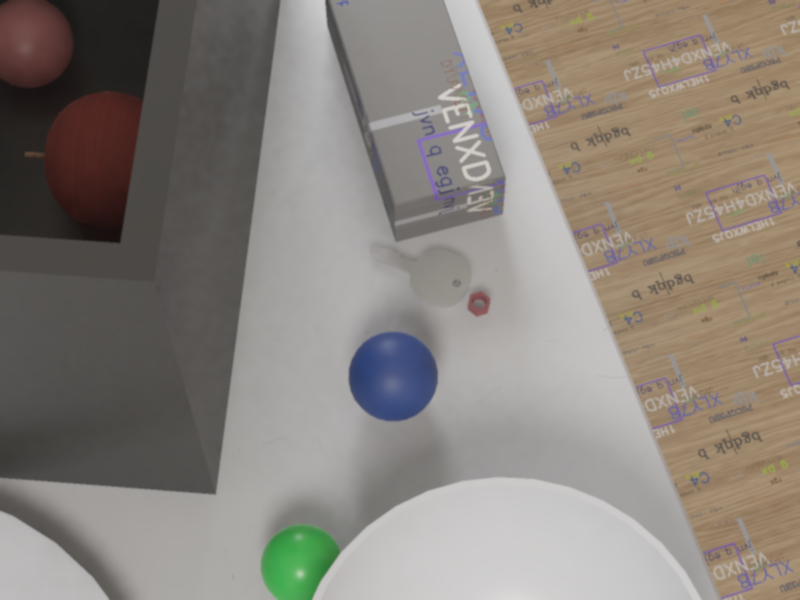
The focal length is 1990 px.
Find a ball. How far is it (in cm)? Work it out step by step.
Location: (297, 561)
Endpoints: (267, 544), (322, 578)
Size in the image = √((322 − 267)² + (578 − 544)²) = 65 px
Actual size ≈ 2.8 cm
Distance from the camera = focal length × actual size / size in the image = 1990 × 2.8 / 65 = 85.7 cm
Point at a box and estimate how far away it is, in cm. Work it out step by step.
Location: (417, 113)
Endpoints: (359, 124), (474, 88)
Size in the image = √((474 − 359)² + (124 − 88)²) = 121 px
Actual size ≈ 5.6 cm
Distance from the camera = focal length × actual size / size in the image = 1990 × 5.6 / 121 = 92.1 cm
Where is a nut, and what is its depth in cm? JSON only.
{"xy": [478, 297], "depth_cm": 91.2}
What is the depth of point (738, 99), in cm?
183.8
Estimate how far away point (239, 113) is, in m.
0.862
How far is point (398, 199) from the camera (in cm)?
89.4
